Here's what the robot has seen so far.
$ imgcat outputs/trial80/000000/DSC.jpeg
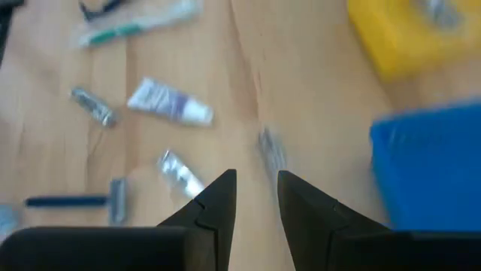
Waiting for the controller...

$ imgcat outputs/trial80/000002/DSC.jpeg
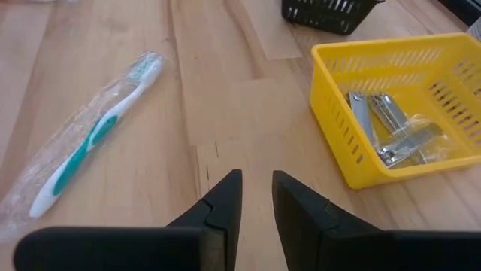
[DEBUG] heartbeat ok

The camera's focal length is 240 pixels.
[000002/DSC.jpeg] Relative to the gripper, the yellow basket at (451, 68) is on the right.
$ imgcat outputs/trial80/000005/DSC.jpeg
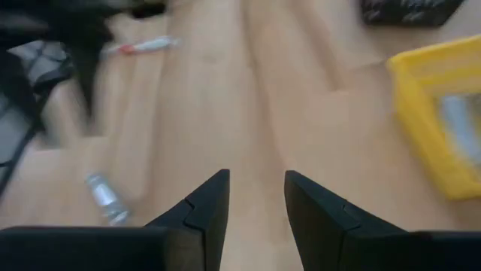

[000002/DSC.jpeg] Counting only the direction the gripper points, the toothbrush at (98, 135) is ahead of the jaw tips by 8.2 cm.
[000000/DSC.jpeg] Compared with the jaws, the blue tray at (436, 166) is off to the right.
